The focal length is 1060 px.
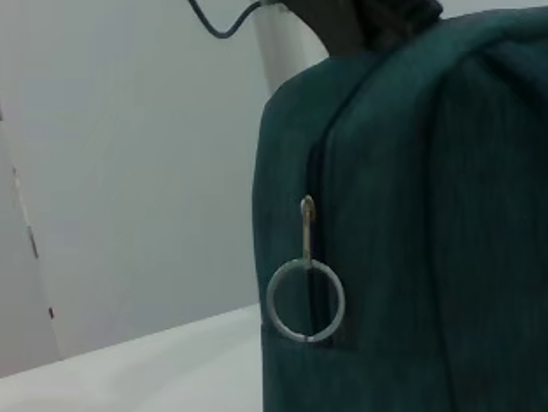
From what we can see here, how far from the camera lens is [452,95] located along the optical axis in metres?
0.37

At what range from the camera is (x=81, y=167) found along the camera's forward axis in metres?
1.37

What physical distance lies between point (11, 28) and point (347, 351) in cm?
101.9

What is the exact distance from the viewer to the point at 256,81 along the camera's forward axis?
4.345ft

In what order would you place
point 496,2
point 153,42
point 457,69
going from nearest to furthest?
point 457,69
point 496,2
point 153,42

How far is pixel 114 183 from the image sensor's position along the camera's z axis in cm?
137.5

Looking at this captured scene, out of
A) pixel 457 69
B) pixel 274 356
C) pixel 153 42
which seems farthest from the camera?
pixel 153 42

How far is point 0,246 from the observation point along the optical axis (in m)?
1.40

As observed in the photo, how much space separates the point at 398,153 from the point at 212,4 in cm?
97.2

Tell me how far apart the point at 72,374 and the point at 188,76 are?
612mm

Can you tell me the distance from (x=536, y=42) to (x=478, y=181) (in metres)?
0.06

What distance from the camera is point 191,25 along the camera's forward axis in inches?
51.64

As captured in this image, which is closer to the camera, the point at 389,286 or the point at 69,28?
the point at 389,286

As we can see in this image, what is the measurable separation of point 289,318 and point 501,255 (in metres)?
0.10

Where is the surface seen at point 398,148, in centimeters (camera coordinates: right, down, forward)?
(4.4, -2.0, 37.1)

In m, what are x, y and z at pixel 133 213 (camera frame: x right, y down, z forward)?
(-0.182, 0.009, 1.384)

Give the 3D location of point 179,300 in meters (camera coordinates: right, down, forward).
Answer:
(-0.125, 0.126, 1.413)

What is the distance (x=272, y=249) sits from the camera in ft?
1.46

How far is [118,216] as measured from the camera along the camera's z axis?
1.39 meters

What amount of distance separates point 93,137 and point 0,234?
17.8 cm

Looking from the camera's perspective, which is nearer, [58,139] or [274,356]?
[274,356]

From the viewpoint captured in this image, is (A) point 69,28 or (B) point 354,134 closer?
(B) point 354,134

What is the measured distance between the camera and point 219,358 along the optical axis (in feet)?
2.47
